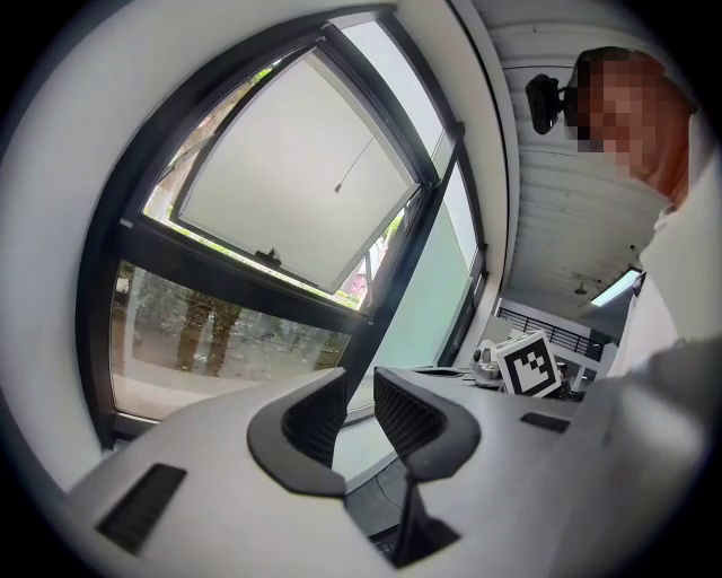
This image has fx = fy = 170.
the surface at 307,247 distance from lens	0.75 metres.
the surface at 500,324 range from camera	2.30 metres.
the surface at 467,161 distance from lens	1.12 metres.
